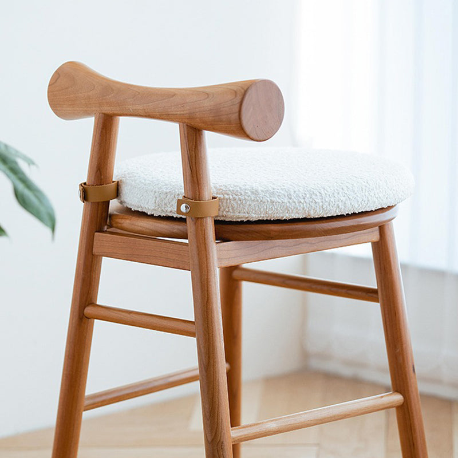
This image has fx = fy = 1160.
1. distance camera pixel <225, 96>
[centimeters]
127 centimetres
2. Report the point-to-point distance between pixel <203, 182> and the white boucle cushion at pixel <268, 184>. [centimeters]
10 centimetres
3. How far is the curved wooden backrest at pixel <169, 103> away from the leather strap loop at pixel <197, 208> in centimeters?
12 centimetres
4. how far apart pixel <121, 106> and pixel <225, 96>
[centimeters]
16 centimetres
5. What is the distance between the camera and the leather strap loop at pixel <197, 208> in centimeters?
133 centimetres
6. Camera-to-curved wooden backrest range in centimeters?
132 centimetres
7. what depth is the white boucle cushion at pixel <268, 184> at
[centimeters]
140 centimetres
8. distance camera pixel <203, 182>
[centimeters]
133 centimetres
